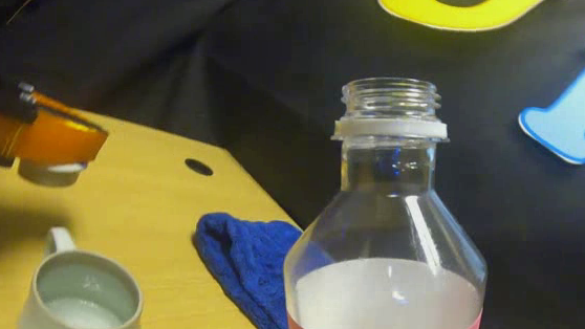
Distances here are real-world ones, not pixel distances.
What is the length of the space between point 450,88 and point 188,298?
50.8 centimetres

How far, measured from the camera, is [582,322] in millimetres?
265

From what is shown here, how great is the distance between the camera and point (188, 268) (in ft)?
1.037

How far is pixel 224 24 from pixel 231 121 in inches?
18.97

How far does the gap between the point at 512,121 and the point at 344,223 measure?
47.6cm

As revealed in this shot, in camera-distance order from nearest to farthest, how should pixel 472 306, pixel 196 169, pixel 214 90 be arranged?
1. pixel 472 306
2. pixel 196 169
3. pixel 214 90

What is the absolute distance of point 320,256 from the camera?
0.077m

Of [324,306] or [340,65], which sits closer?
[324,306]

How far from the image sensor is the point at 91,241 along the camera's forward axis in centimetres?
28.0

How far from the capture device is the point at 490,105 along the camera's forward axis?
0.459 m

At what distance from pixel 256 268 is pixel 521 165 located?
15.19 inches

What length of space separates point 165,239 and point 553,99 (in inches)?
22.49

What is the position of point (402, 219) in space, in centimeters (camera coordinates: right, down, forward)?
(2.5, 1.4, 7.4)

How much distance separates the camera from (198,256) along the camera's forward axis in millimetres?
349

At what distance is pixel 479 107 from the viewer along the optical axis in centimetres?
46.8

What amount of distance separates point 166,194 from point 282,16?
684 millimetres

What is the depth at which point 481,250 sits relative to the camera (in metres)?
0.393

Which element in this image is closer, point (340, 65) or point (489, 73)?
point (489, 73)

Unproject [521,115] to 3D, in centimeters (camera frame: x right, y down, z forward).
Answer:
(32.9, -10.8, 42.3)

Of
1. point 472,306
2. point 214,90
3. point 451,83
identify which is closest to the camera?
point 472,306

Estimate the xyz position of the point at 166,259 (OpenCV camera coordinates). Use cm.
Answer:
(-13.2, 9.7, 31.4)

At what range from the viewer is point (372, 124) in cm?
7.9

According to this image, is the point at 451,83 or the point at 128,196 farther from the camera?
the point at 451,83
